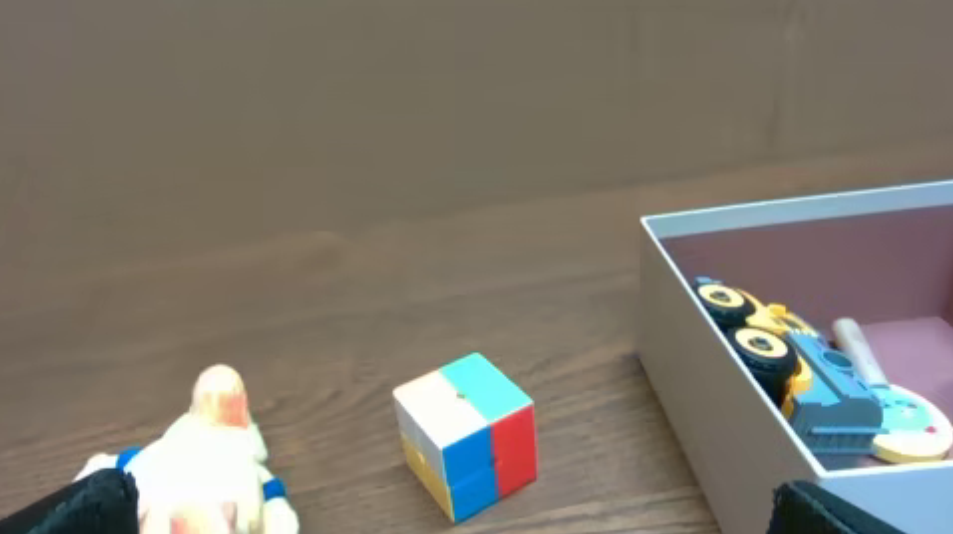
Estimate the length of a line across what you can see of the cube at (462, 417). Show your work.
True size ≈ 6.7 cm
Edges: (438, 369), (503, 497)
Size in pixels = sqrt((503 - 438)^2 + (497 - 369)^2) = 144 px
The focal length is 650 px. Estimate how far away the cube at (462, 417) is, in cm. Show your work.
Distance = focal length * true size / size in pixels = 650 * 6.7 / 144 = 30.2 cm
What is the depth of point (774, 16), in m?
0.573
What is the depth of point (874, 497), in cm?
19.2
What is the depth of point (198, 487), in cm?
24.8
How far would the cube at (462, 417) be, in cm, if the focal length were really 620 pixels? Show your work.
Distance = focal length * true size / size in pixels = 620 * 6.7 / 144 = 28.8 cm
